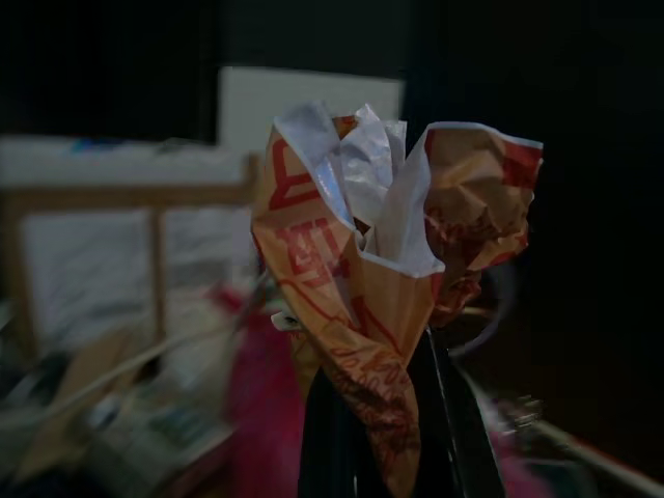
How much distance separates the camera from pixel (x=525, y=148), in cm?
~7.9 cm

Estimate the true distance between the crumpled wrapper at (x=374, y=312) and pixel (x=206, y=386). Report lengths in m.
~0.259 m

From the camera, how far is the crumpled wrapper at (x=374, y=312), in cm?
~6.8 cm

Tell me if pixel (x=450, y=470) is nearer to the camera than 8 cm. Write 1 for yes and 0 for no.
1

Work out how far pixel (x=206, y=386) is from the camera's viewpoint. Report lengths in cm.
~29.2 cm

